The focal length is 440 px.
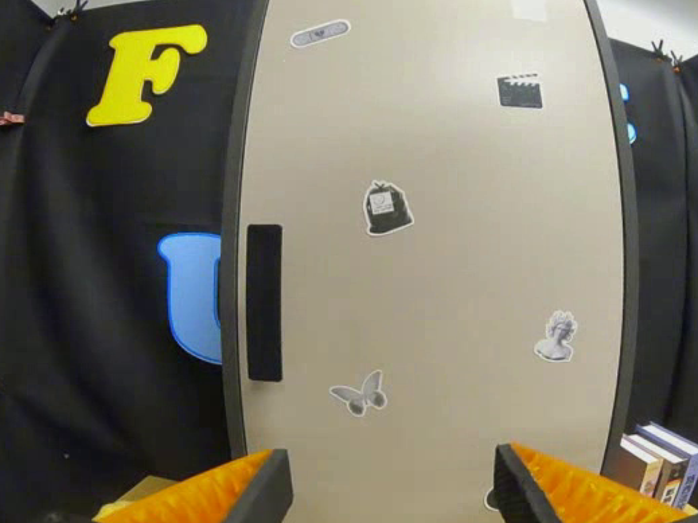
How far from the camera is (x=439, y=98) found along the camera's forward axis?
0.38 m

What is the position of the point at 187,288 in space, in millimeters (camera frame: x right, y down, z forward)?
(-328, 63, 830)

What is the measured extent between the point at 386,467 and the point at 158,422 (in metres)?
0.66

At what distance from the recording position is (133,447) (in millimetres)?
811

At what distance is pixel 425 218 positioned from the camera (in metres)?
0.37

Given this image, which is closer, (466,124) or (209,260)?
(466,124)

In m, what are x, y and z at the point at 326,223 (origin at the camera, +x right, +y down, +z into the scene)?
(-0.021, -0.038, 0.384)

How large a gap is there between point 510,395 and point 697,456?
1.314 ft

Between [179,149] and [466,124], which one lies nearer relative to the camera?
[466,124]

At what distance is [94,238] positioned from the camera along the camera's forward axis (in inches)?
32.90

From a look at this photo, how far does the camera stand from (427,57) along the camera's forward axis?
1.243 ft

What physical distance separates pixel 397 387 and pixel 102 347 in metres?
0.74

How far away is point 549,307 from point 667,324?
859mm

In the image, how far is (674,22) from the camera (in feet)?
3.00

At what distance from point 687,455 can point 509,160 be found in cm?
54.7

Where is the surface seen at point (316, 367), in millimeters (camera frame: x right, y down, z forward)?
(-30, 109, 379)

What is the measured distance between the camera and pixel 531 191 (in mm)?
360

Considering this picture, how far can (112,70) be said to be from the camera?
869 mm

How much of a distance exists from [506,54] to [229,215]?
1.084 feet

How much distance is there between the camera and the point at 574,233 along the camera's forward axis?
352 millimetres

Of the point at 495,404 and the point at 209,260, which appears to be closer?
the point at 495,404
